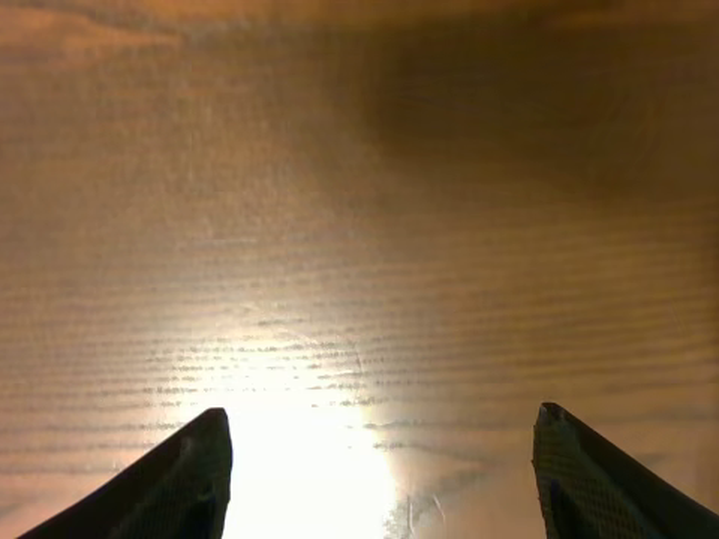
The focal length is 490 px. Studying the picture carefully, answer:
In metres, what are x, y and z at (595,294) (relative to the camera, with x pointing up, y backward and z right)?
(-0.010, -0.197, 0.098)

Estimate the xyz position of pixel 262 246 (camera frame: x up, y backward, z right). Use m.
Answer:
(0.009, -0.195, -0.038)

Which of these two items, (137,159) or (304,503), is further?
(304,503)

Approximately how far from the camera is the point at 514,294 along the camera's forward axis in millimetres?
197

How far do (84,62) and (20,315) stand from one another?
0.338 feet

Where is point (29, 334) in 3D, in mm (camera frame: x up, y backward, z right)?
(-26, -201, -133)

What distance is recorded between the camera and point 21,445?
208 millimetres

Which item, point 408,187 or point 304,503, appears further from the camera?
point 304,503

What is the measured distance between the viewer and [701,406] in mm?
205

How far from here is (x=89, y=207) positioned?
193 millimetres

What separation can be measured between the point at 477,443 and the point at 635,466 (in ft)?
0.49

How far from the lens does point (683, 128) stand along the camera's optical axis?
187mm

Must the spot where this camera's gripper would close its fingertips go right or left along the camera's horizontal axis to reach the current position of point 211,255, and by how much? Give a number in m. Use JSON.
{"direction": "left", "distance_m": 0.062}

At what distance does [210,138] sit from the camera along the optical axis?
18.9cm

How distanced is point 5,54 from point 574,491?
229 millimetres

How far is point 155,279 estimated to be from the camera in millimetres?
197

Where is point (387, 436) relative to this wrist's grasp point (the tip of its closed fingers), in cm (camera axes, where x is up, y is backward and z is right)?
(-3.7, -11.2, 0.8)

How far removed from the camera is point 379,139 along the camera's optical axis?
0.19 meters

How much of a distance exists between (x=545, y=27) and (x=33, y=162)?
0.668ft

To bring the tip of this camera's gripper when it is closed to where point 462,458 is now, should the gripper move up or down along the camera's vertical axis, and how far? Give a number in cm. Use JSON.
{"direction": "down", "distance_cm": 4.8}

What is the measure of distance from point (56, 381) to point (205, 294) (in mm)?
73

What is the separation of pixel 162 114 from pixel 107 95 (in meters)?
0.02

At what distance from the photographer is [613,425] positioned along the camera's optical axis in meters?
0.21

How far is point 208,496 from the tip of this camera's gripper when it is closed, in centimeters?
3.2

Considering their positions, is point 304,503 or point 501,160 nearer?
point 501,160
